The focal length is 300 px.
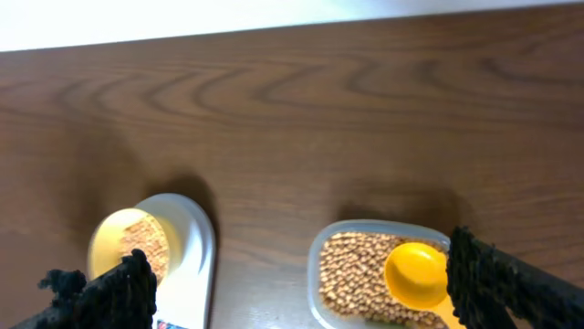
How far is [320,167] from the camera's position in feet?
1.335

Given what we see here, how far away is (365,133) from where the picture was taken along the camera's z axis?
0.398 m

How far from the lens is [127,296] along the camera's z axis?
0.274ft

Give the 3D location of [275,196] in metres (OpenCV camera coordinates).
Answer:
(-0.020, 0.047, 0.418)

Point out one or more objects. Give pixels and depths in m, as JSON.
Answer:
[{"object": "scoop", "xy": [415, 273], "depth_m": 0.315}, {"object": "scale", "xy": [197, 251], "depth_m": 0.397}, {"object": "tub", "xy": [314, 269], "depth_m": 0.326}, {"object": "bowl", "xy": [101, 246], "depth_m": 0.393}]

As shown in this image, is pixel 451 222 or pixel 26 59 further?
pixel 26 59

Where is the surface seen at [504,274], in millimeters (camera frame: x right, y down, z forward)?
(50, 26, 68)

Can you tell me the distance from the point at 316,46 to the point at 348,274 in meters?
0.312

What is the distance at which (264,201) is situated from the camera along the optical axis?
1.381ft

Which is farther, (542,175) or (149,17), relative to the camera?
(149,17)

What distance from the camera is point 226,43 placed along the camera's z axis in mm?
467

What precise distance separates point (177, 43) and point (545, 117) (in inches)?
20.89

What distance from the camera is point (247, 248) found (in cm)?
41.9

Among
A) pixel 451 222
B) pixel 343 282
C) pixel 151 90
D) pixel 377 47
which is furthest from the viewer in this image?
pixel 151 90

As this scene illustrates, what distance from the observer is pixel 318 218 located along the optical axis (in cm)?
39.9

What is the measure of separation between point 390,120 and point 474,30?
156 mm

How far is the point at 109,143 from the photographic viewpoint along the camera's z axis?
1.646 feet

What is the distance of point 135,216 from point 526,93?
0.517 m
